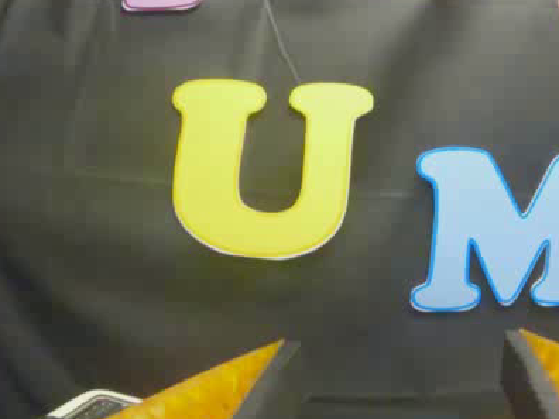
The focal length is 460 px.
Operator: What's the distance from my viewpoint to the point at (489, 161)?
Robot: approximately 0.694 metres
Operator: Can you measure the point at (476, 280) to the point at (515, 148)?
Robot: approximately 0.270 metres
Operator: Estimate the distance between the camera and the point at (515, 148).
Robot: approximately 0.692 metres
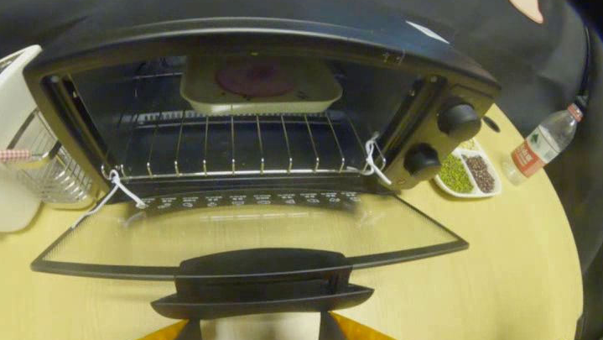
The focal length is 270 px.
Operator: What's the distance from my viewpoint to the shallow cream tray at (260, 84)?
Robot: approximately 0.263 metres
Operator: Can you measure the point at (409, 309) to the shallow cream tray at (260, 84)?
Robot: approximately 0.292 metres
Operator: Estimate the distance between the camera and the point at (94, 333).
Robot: approximately 0.131 metres
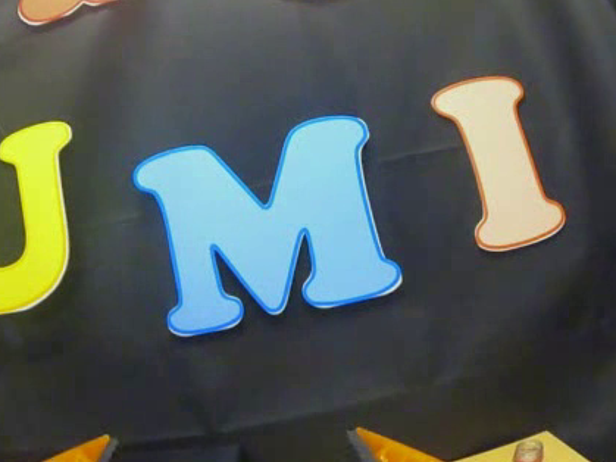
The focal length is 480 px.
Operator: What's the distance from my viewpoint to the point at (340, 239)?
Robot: approximately 0.615 metres
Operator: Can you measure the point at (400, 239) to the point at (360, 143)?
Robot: approximately 0.154 metres
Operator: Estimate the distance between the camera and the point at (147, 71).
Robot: approximately 0.601 metres
